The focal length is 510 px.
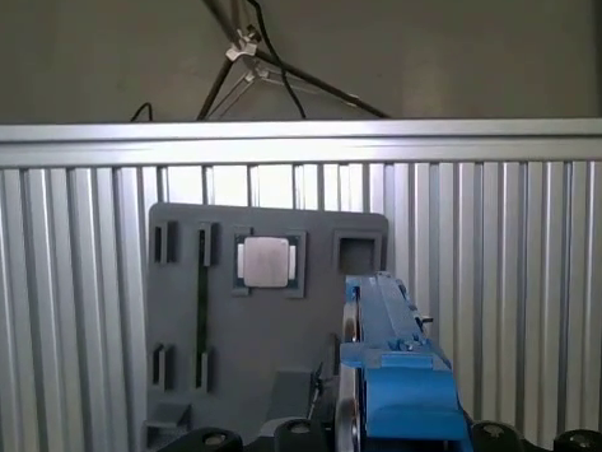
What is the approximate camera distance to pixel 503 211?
435 millimetres

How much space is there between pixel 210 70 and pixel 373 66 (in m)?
0.399

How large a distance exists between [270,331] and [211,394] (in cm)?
7.6

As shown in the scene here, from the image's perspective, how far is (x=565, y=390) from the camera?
43.4cm

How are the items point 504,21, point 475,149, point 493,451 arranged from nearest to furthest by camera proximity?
point 493,451 < point 475,149 < point 504,21

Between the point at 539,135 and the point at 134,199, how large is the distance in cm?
36.0

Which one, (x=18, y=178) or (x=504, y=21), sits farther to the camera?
(x=504, y=21)

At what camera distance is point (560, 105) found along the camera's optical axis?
1.203 m

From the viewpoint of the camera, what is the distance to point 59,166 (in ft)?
1.493

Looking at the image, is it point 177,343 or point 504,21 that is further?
point 504,21

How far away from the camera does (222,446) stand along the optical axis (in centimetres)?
10.5

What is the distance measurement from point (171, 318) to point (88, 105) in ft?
3.301

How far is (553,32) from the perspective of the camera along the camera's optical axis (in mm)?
1212

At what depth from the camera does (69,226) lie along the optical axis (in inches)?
17.90

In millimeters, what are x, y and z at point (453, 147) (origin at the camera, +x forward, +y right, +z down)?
(435, 134, -69)

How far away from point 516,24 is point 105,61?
101.5cm

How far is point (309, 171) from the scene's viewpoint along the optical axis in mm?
442

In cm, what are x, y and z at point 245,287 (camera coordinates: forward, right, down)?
(43.2, -4.7, 5.2)

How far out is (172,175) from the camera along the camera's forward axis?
44.9cm

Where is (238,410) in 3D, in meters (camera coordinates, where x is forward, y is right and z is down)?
(0.444, -0.055, 0.163)

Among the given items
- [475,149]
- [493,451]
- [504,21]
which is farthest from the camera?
[504,21]

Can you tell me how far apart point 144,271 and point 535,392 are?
1.198ft

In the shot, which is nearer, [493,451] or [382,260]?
[493,451]
